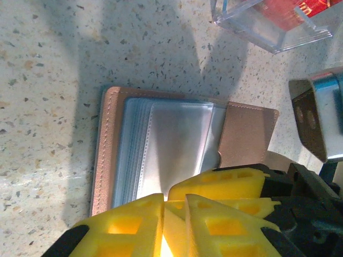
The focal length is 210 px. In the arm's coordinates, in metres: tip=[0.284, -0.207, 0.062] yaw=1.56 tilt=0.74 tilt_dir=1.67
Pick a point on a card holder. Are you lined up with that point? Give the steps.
Card holder: pixel (246, 134)
Where the gripper would land if lowered straight down: (129, 168)
Error right in the image ≈ 0.114 m
Error up in the image ≈ -0.010 m (measured parallel to the ground, though from here the point appears above the landing spot)
Image right, in the arm's axes = (cos(yaw), sin(yaw)) = (cos(1.56), sin(1.56)) = (0.011, 1.000)
Image up, in the arm's axes = (-sin(yaw), cos(yaw)) = (-1.000, 0.011)
Move = error right · image right + error up · image up = 0.114 · (0.011, 1.000) + (-0.010) · (-1.000, 0.011) = (0.011, 0.114) m
New position = tip + move = (0.284, -0.207) + (0.011, 0.114) = (0.295, -0.093) m
Length of the move = √(0.011² + 0.114²) = 0.115 m
Lined up (within 0.02 m)? 0.115 ≥ 0.02, so no
